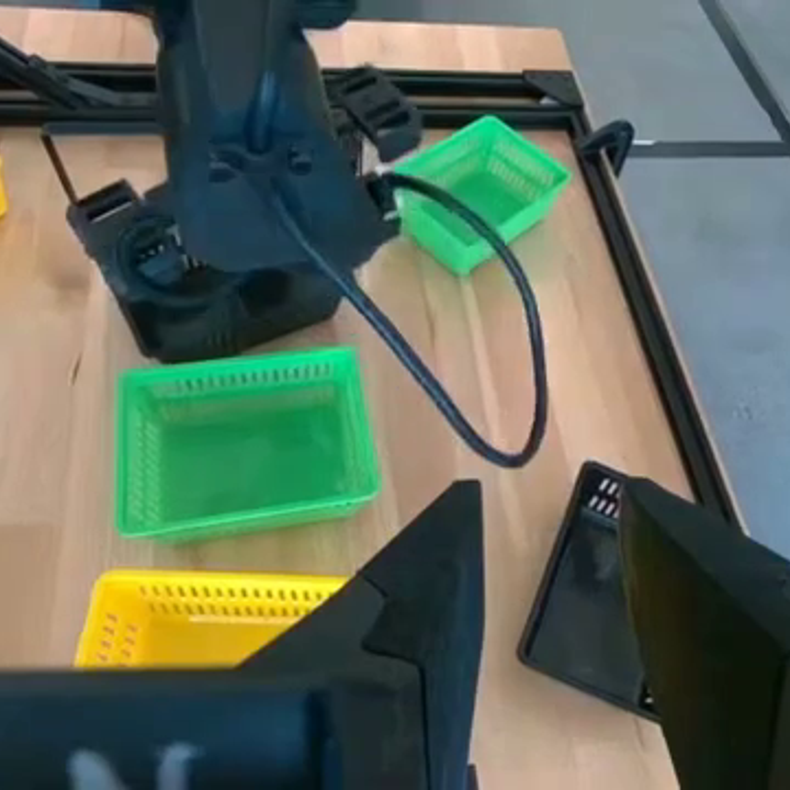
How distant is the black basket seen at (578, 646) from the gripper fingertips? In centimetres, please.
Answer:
43.9 cm from the fingertips.
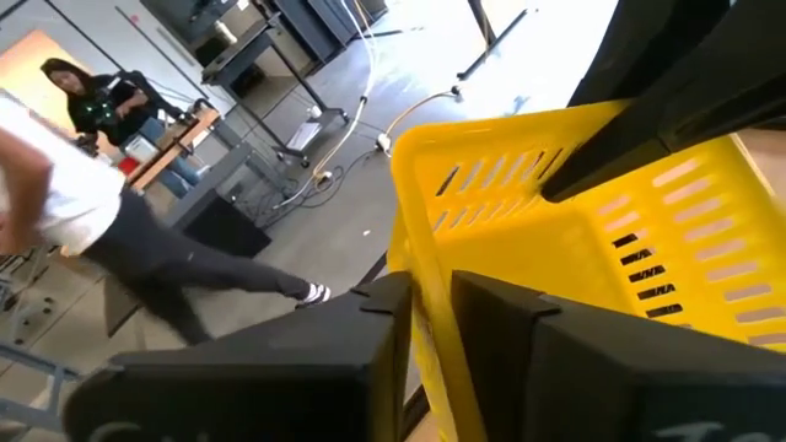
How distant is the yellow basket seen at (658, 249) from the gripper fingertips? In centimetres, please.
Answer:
12.1 cm from the fingertips.
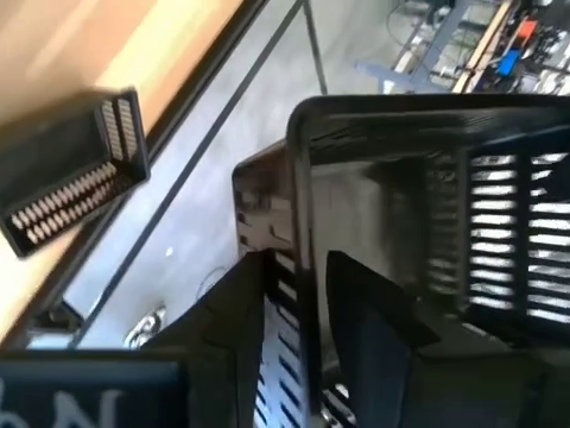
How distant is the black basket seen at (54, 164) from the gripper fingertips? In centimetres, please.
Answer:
35.7 cm from the fingertips.
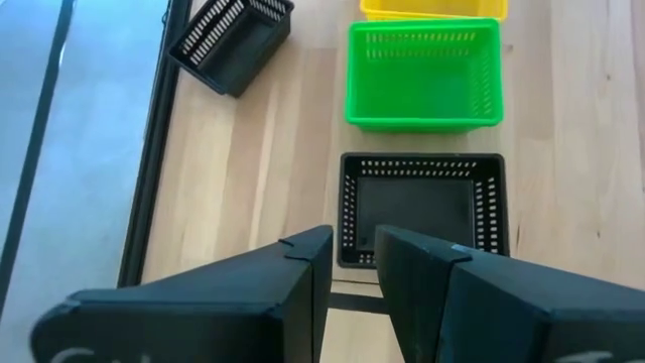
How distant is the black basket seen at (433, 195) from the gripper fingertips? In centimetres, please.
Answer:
30.3 cm from the fingertips.
